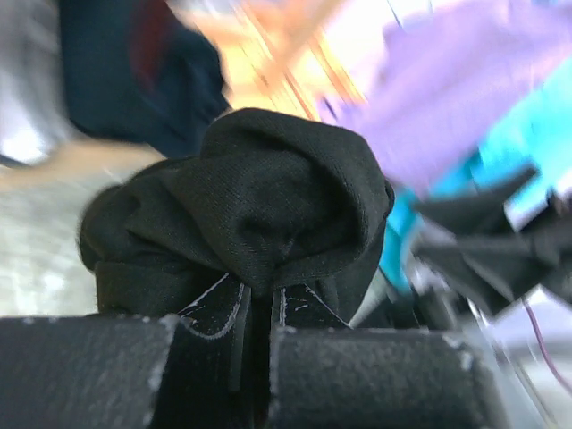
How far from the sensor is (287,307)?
3.35 inches

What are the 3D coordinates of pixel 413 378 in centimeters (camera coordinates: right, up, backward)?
(1.1, -1.4, -3.0)

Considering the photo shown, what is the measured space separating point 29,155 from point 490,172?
1.710 ft

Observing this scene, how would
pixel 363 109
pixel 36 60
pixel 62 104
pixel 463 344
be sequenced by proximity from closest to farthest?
1. pixel 463 344
2. pixel 36 60
3. pixel 62 104
4. pixel 363 109

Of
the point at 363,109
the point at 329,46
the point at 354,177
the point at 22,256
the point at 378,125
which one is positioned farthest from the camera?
the point at 329,46

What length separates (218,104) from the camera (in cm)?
51.3

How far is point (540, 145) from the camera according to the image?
427 millimetres

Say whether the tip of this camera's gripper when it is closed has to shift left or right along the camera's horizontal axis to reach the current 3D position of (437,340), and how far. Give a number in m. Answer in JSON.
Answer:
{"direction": "right", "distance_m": 0.020}

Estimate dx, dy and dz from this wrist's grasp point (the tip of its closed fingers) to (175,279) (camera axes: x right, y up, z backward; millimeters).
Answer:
(-33, -5, 25)

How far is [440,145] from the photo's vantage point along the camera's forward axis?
0.456 metres

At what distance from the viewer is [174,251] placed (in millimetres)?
119

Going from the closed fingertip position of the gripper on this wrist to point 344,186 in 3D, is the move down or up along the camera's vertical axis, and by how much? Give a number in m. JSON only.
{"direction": "up", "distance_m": 0.027}

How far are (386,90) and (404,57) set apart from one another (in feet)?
0.507

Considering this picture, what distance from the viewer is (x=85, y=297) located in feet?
1.259

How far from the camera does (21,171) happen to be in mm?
372

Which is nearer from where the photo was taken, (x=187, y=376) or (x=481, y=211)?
(x=187, y=376)

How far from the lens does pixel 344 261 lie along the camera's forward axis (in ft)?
0.363

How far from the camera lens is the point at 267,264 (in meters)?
0.111

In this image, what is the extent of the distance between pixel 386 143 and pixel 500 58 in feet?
0.565

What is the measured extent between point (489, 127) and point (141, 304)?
443 mm

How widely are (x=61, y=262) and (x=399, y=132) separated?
0.446m

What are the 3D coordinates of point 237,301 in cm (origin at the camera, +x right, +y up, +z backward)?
(-1.2, -2.2, -8.9)

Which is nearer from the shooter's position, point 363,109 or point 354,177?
point 354,177

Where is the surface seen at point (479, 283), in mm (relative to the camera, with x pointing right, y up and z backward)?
(152, -52, -271)

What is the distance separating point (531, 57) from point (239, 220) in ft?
1.461

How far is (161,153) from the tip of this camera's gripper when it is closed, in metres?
0.372

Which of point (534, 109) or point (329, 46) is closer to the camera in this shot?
point (534, 109)
